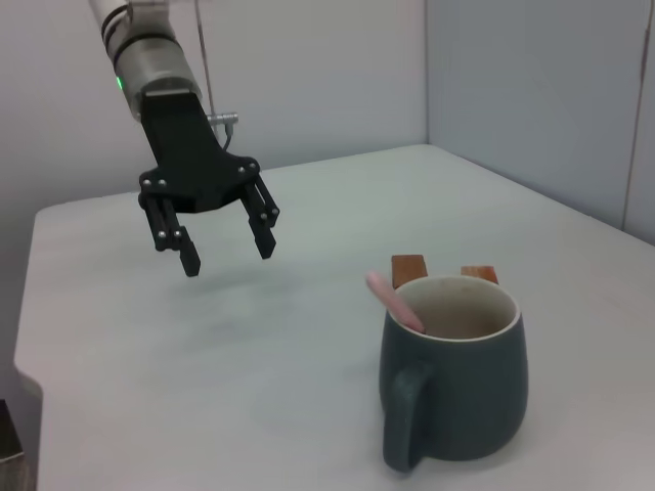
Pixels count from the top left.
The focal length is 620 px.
Q1. Before I do anything, I need to know how wide the mug at pixel (453, 381) is. I need it in inches. No need to be exact. Number only.
A1. 3

Q2. What's the camera's distance to the pale pink spoon at pixel (381, 286), in inches? No need to be exact. Number only.
A2. 14

